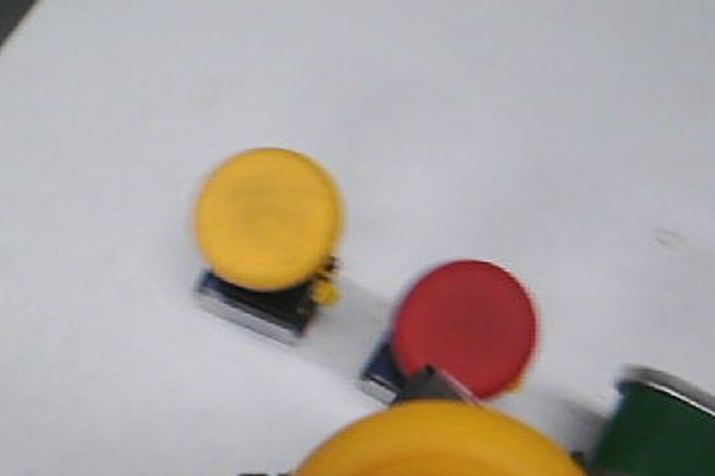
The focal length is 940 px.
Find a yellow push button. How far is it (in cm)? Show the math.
Location: (266, 218)
Edge pixels: (195, 220), (341, 220)
Span in the image = 341 − 195 = 146 px
Physical span ≈ 3.6 cm
Distance = focal length × physical span / span in the image = 940 × 3.6 / 146 = 23.2 cm
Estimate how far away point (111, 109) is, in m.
0.32
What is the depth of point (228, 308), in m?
0.29
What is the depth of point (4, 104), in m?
0.31
